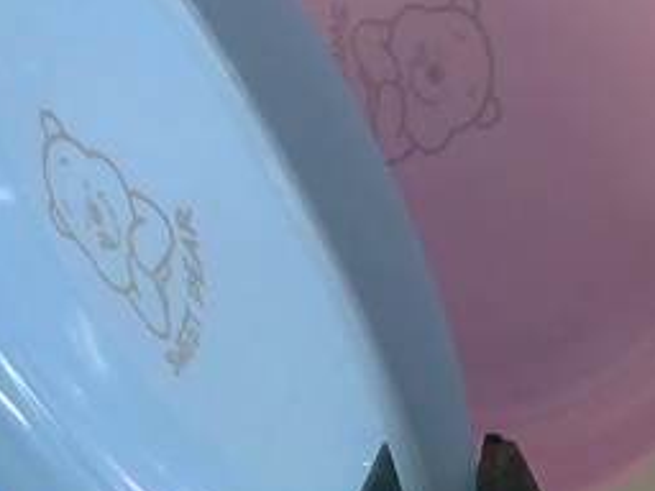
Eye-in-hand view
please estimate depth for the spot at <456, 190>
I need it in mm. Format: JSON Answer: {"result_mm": 220}
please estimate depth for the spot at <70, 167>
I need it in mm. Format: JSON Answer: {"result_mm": 182}
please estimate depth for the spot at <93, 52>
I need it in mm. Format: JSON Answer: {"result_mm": 154}
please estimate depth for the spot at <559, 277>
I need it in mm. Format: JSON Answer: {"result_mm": 200}
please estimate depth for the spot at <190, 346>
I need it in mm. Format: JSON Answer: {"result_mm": 181}
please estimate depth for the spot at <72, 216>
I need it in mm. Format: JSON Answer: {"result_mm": 192}
